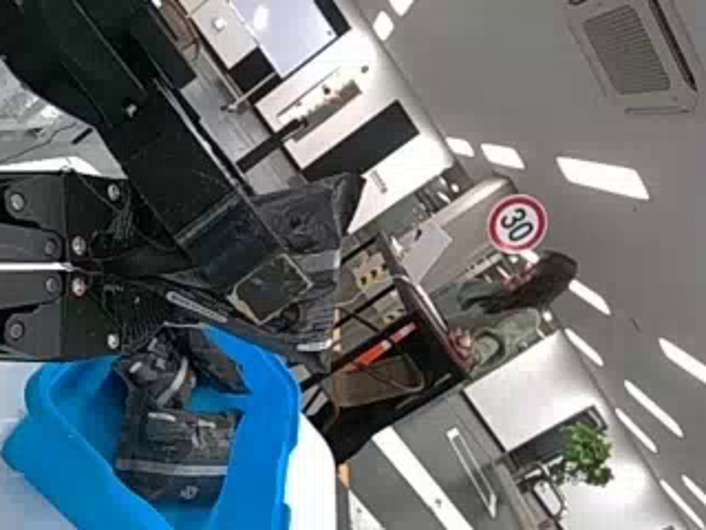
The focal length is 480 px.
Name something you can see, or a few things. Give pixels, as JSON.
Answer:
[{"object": "black poly mailer", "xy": [307, 226]}]

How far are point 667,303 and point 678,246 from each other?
1.008 m

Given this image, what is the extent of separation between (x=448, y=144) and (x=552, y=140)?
234.0 cm

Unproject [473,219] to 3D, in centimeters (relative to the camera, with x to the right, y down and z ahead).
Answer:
(138.3, -52.6, 565.6)

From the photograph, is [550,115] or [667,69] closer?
[667,69]

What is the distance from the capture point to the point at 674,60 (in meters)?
2.518

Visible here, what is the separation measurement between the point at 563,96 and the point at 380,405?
2.869m

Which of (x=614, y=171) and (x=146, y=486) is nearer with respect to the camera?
(x=146, y=486)

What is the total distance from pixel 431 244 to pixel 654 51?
1701 millimetres

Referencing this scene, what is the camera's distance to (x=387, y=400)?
2.048 metres

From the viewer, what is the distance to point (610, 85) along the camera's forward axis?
307.5 centimetres

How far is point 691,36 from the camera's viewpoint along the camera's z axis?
2372 millimetres

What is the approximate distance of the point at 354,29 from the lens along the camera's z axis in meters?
6.152

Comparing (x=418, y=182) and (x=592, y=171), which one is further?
(x=418, y=182)

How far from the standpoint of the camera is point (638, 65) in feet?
9.024

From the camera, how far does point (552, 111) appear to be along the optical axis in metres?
3.989

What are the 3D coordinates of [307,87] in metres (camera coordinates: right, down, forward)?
(-0.598, -2.320, 6.206)

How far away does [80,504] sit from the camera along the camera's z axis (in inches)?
11.78
